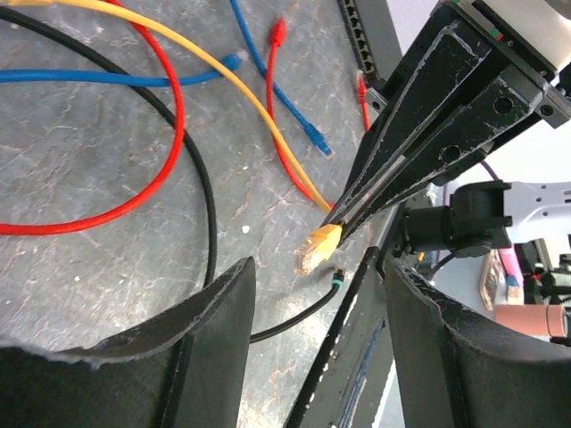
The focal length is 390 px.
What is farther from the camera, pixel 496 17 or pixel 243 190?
pixel 243 190

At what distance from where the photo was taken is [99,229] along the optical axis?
25.8cm

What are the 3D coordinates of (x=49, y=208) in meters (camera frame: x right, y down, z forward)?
(-0.137, -0.003, 0.239)

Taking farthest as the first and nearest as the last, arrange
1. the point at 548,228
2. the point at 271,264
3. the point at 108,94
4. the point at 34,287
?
1. the point at 548,228
2. the point at 271,264
3. the point at 108,94
4. the point at 34,287

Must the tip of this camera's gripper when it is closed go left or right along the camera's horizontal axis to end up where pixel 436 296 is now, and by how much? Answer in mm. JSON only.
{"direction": "right", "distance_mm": 26}

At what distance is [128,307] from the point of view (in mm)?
264

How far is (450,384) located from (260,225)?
0.296 metres

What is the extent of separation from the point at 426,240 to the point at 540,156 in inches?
14.50

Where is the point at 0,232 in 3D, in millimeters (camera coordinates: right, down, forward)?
(-140, 9, 206)

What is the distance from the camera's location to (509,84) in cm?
15.3

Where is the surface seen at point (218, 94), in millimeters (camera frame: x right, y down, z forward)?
(-57, -103, 340)

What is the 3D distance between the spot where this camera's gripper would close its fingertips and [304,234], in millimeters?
250

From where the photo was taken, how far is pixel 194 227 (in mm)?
308

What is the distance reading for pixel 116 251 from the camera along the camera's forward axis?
263 mm

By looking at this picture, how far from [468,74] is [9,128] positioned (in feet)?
0.798

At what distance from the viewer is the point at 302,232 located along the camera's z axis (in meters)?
0.396

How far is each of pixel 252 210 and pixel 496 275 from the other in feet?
2.347

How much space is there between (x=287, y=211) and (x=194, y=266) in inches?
4.57

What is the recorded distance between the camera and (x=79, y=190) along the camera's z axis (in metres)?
0.252

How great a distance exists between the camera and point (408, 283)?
0.350 ft

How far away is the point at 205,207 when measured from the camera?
0.318 m

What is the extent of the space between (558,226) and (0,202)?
1.602ft

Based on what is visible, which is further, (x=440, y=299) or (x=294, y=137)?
(x=294, y=137)

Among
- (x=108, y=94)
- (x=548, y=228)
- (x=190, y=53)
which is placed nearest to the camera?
(x=108, y=94)

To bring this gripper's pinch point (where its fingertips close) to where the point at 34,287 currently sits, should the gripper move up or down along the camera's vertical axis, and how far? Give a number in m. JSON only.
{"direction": "down", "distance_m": 0.022}

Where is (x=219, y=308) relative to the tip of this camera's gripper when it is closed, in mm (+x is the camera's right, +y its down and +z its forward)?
(-29, 4, -55)

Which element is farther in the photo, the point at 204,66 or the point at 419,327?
the point at 204,66
